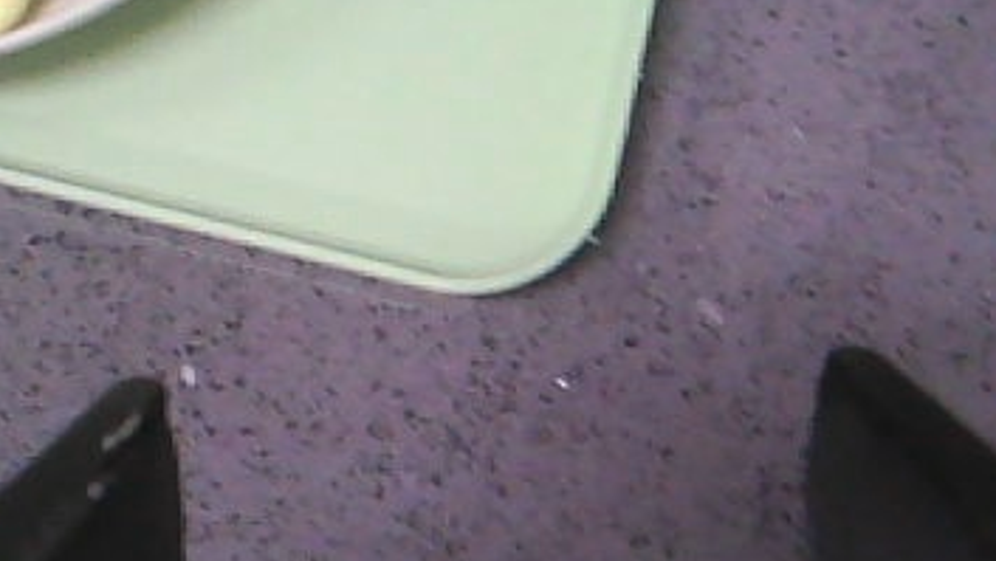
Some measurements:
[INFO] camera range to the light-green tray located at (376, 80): 33.4 cm
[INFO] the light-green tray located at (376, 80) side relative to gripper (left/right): left
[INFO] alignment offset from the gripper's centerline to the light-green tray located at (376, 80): left: 3.1 cm, then down: 4.5 cm
